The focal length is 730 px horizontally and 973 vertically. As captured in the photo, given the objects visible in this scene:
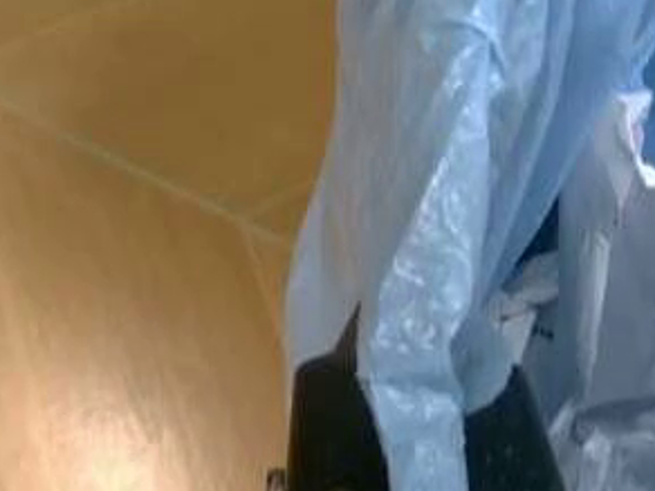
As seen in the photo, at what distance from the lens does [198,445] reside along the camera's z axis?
41.5 centimetres

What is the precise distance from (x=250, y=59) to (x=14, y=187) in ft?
0.52

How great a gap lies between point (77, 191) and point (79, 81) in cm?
5.8

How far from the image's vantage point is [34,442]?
0.41 meters

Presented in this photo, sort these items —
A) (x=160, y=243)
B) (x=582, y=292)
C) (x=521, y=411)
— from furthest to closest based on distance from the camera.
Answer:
(x=160, y=243) > (x=582, y=292) > (x=521, y=411)

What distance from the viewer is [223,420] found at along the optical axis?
421 mm

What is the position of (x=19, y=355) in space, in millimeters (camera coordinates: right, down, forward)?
(-177, 48, 421)

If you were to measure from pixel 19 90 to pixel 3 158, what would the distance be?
0.118 ft

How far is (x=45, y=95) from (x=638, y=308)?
0.42 m

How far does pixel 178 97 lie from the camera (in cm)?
48.0

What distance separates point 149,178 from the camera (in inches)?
18.18

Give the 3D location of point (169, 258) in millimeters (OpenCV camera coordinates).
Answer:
(-95, 7, 447)

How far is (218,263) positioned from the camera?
44.9cm

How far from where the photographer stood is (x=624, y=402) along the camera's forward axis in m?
0.14

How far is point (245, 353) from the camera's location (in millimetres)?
434

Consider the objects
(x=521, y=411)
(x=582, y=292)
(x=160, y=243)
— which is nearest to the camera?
(x=521, y=411)

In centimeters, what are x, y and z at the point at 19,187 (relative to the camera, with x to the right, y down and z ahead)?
(-18.7, -2.6, 45.2)

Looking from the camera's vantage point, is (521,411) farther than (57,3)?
No

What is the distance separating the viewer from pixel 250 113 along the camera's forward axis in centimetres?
48.2

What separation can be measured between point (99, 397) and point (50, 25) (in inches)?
7.51

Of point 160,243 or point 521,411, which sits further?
point 160,243

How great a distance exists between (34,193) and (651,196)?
40.0 cm
